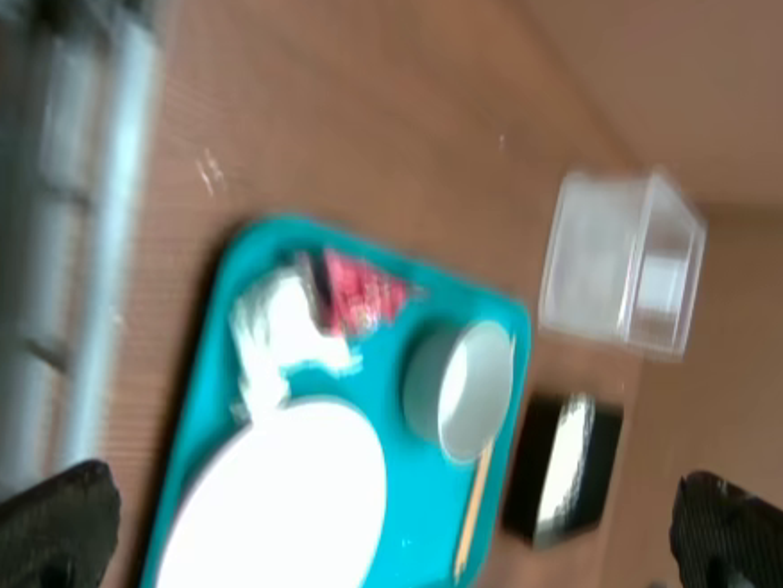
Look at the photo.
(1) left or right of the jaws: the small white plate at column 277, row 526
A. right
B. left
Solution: B
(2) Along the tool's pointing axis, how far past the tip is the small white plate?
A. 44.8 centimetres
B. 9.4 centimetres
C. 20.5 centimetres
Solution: C
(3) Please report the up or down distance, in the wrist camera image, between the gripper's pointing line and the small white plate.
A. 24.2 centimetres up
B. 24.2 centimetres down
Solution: B
